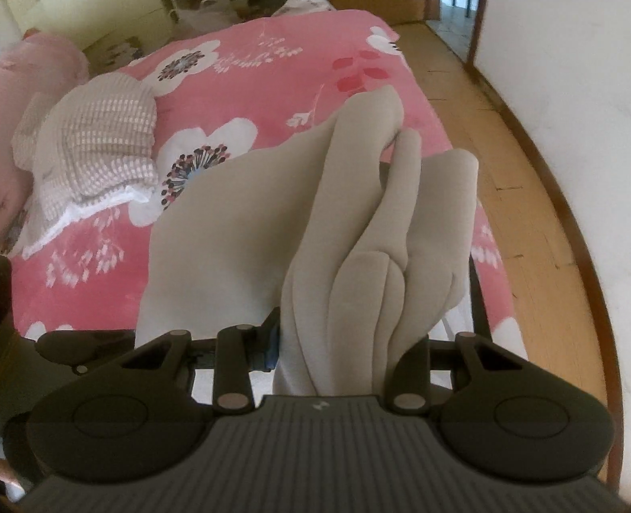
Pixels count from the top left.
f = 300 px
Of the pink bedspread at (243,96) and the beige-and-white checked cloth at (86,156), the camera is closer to the beige-and-white checked cloth.
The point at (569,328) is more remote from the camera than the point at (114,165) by 31.5 cm.
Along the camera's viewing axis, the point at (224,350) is 7.9 cm out.
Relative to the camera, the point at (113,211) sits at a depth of 42.8 cm.
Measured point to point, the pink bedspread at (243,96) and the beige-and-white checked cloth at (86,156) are 30.9 cm apart.
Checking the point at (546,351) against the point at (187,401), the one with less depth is the point at (187,401).
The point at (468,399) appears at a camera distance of 5.5 cm.
